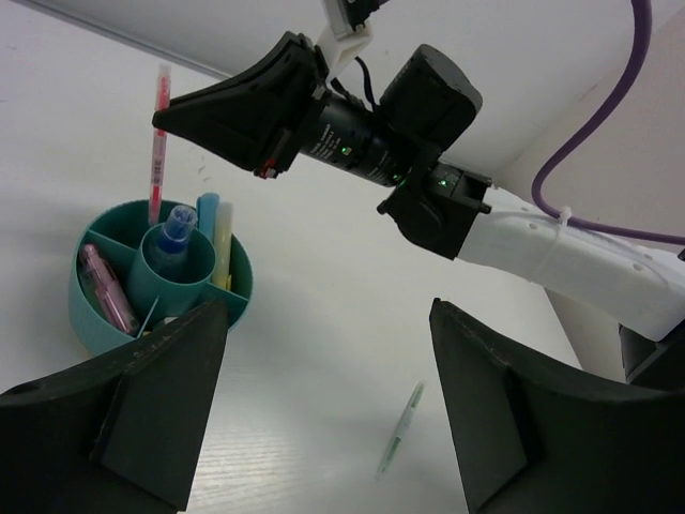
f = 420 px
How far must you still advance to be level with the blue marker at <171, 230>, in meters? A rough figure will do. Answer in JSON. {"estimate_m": 0.14}
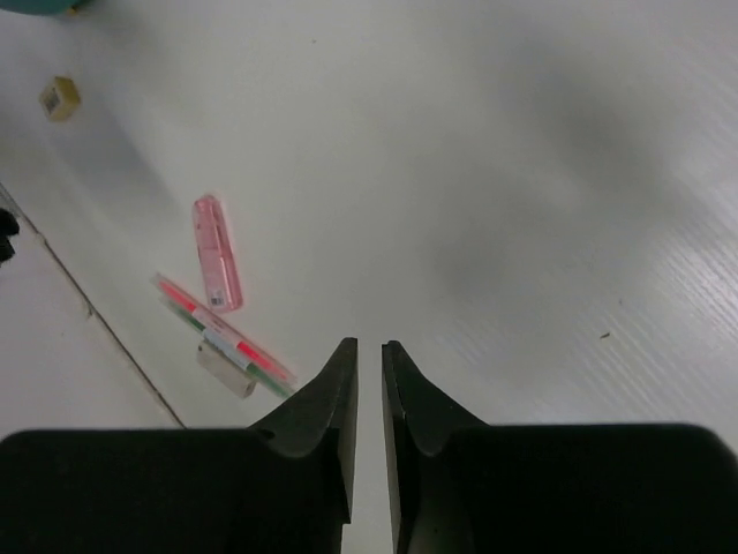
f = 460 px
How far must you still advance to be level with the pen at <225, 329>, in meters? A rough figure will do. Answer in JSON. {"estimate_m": 0.12}
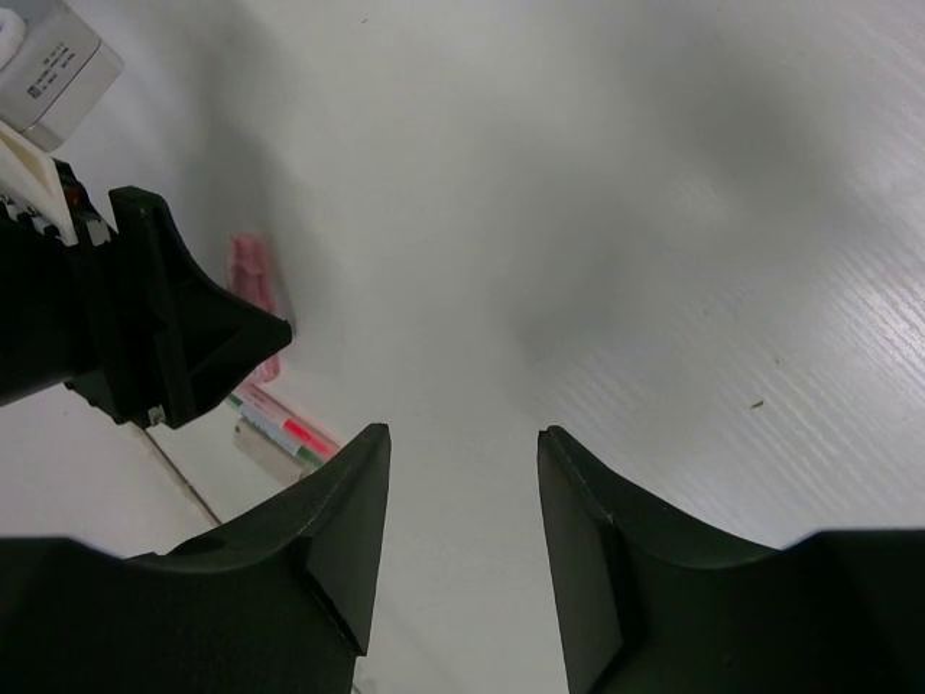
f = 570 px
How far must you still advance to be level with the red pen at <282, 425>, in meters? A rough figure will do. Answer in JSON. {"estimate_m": 0.11}
